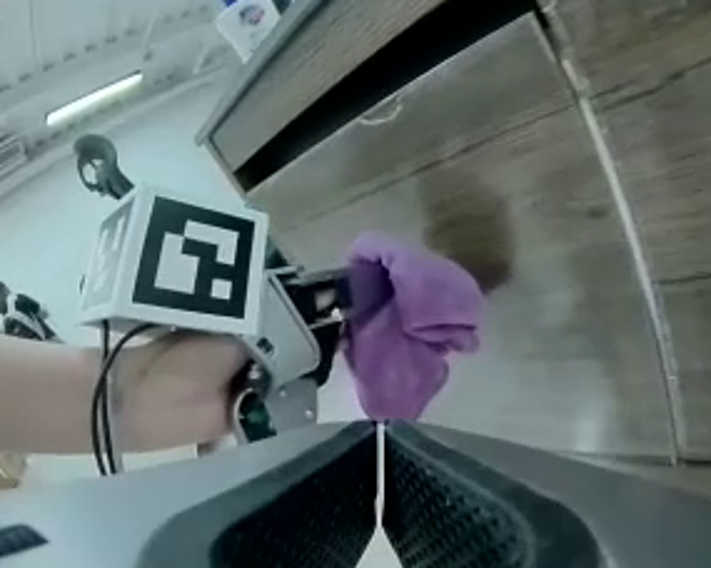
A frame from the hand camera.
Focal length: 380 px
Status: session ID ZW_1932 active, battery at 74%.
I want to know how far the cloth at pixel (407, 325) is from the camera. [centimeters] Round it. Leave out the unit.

26

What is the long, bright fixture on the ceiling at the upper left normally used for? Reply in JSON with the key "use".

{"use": "lighting the room"}

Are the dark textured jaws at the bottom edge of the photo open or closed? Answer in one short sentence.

The jaws are closed, or very nearly so.

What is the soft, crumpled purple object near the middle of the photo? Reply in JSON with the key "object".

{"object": "cloth"}

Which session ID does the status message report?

ZW_1932

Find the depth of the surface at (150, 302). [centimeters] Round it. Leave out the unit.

15

